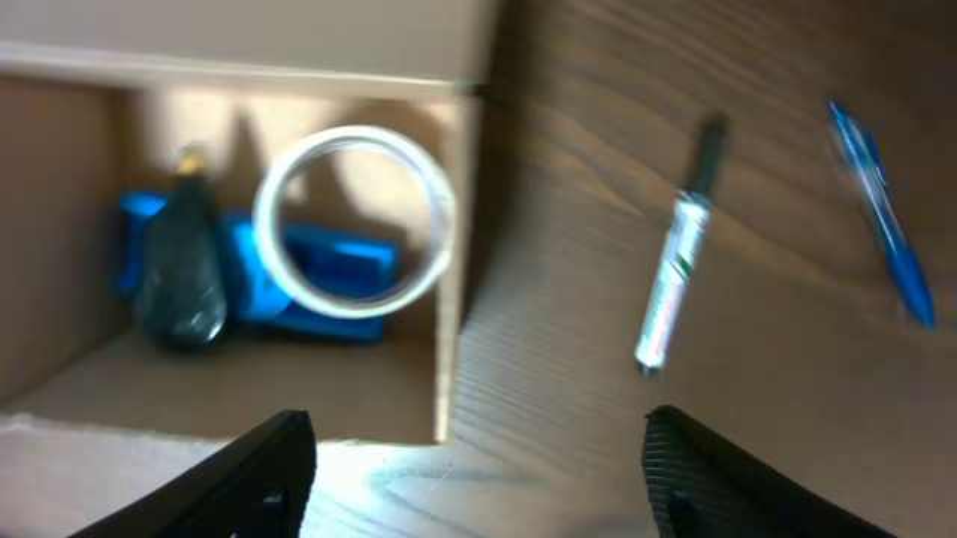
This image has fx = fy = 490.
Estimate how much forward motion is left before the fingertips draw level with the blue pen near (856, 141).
~7.2 in
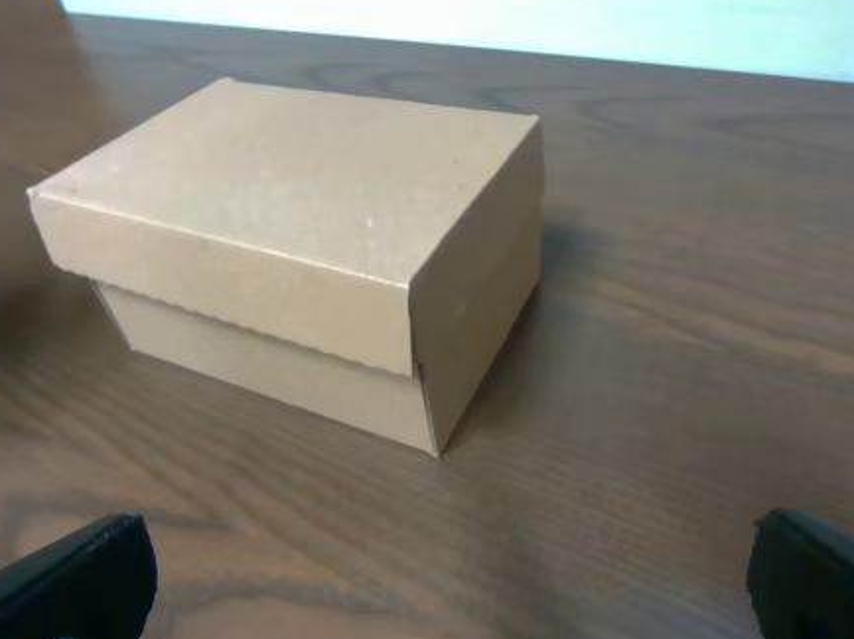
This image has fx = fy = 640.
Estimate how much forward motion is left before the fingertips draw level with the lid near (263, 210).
~6.9 in
